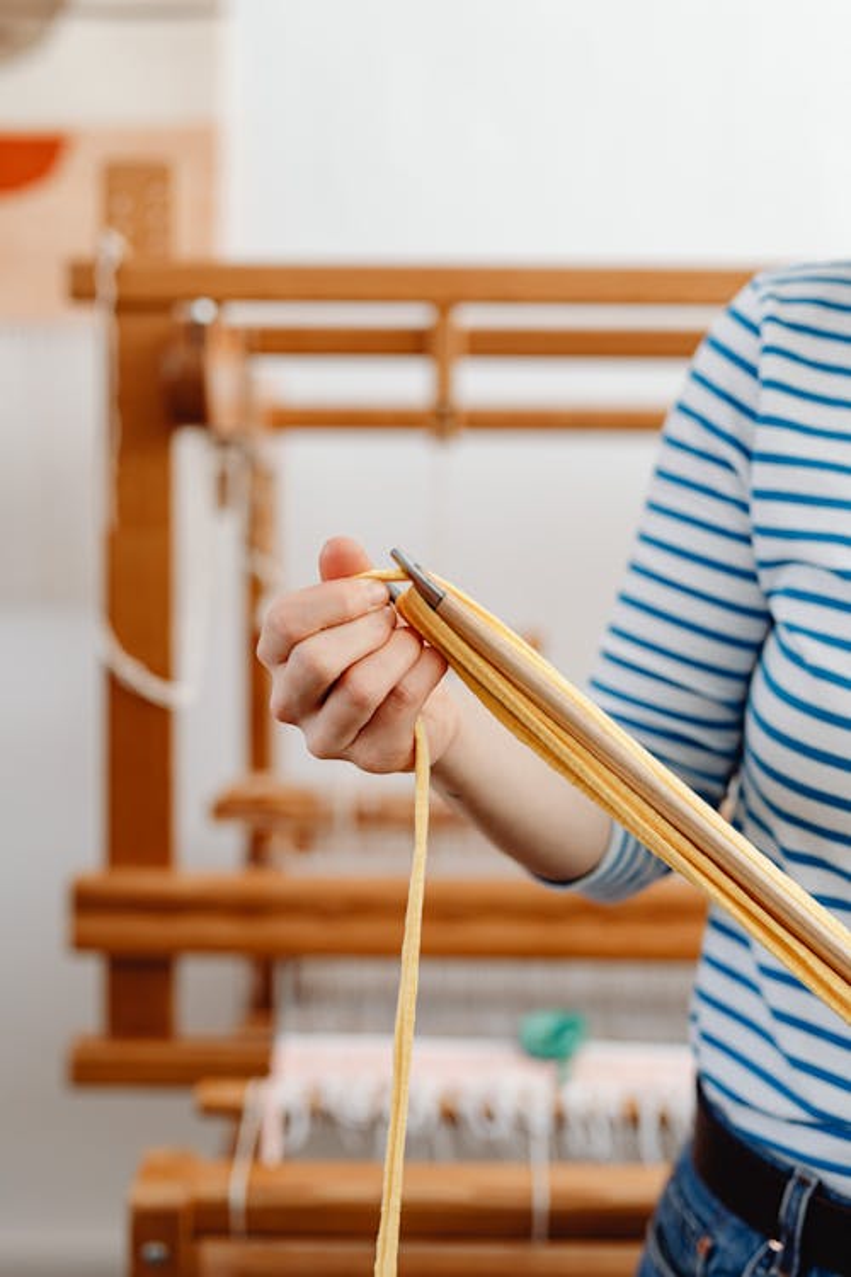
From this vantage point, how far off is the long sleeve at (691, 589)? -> Close to 49 inches.
